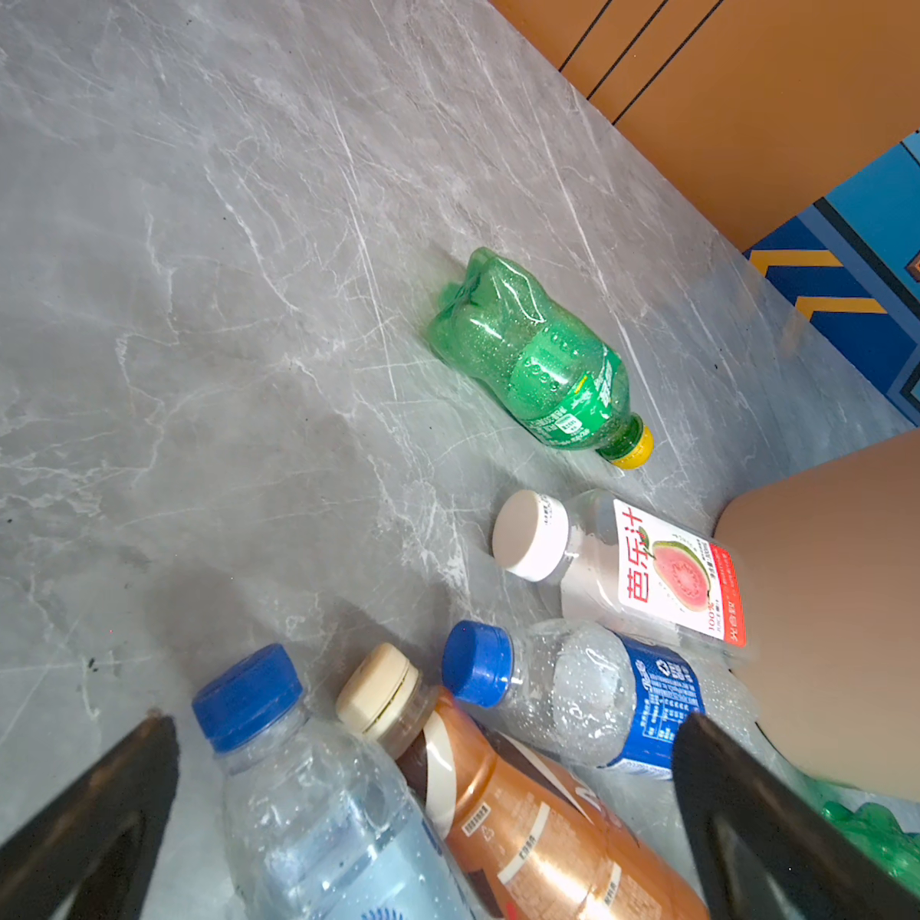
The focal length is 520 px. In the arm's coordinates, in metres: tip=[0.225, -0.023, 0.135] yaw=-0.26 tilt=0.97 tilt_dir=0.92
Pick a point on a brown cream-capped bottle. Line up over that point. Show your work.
Brown cream-capped bottle: at (513, 829)
Spot straight below the gripper: (288, 724)
Error right in the image: about 0.080 m
Error up in the image: about -0.033 m
Image right, in the arm's axes = (cos(yaw), sin(yaw)) = (cos(-0.26), sin(-0.26)) = (0.966, -0.257)
Image up, in the arm's axes = (-sin(yaw), cos(yaw)) = (0.257, 0.966)
Move = error right * image right + error up * image up = 0.080 * (0.966, -0.257) + (-0.033) * (0.257, 0.966) = (0.069, -0.052) m
Goal = tip + move = (0.225, -0.023) + (0.069, -0.052) = (0.294, -0.075) m
Length of the move = sqrt(0.069^2 + (-0.052)^2) = 0.086 m
Lined up already (within 0.02 m)? 0.086 >= 0.02, so no
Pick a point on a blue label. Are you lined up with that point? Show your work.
Blue label: at (659, 704)
Spot straight below the gripper: (288, 724)
Error right in the image: about 0.156 m
Error up in the image: about 0.002 m
Image right, in the arm's axes = (cos(yaw), sin(yaw)) = (cos(-0.26), sin(-0.26)) = (0.966, -0.257)
Image up, in the arm's axes = (-sin(yaw), cos(yaw)) = (0.257, 0.966)
Move = error right * image right + error up * image up = 0.156 * (0.966, -0.257) + 0.002 * (0.257, 0.966) = (0.151, -0.038) m
Goal = tip + move = (0.225, -0.023) + (0.151, -0.038) = (0.376, -0.061) m
Length of the move = sqrt(0.151^2 + (-0.038)^2) = 0.156 m
Lined up (within 0.02 m)? 0.156 >= 0.02, so no
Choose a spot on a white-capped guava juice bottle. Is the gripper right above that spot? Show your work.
White-capped guava juice bottle: at (657, 573)
Spot straight below the gripper: (288, 724)
Error right in the image: about 0.178 m
Error up in the image: about 0.058 m
Image right, in the arm's axes = (cos(yaw), sin(yaw)) = (cos(-0.26), sin(-0.26)) = (0.966, -0.257)
Image up, in the arm's axes = (-sin(yaw), cos(yaw)) = (0.257, 0.966)
Move = error right * image right + error up * image up = 0.178 * (0.966, -0.257) + 0.058 * (0.257, 0.966) = (0.187, 0.010) m
Goal = tip + move = (0.225, -0.023) + (0.187, 0.010) = (0.412, -0.013) m
Length of the move = sqrt(0.187^2 + 0.010^2) = 0.187 m
Lined up (within 0.02 m)? 0.187 >= 0.02, so no
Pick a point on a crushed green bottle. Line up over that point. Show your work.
Crushed green bottle: at (538, 366)
Spot straight below the gripper: (288, 724)
Error right in the image: about 0.111 m
Error up in the image: about 0.151 m
Image right, in the arm's axes = (cos(yaw), sin(yaw)) = (cos(-0.26), sin(-0.26)) = (0.966, -0.257)
Image up, in the arm's axes = (-sin(yaw), cos(yaw)) = (0.257, 0.966)
Move = error right * image right + error up * image up = 0.111 * (0.966, -0.257) + 0.151 * (0.257, 0.966) = (0.146, 0.117) m
Goal = tip + move = (0.225, -0.023) + (0.146, 0.117) = (0.371, 0.094) m
Length of the move = sqrt(0.146^2 + 0.117^2) = 0.187 m
Lined up already (within 0.02 m)? 0.187 >= 0.02, so no
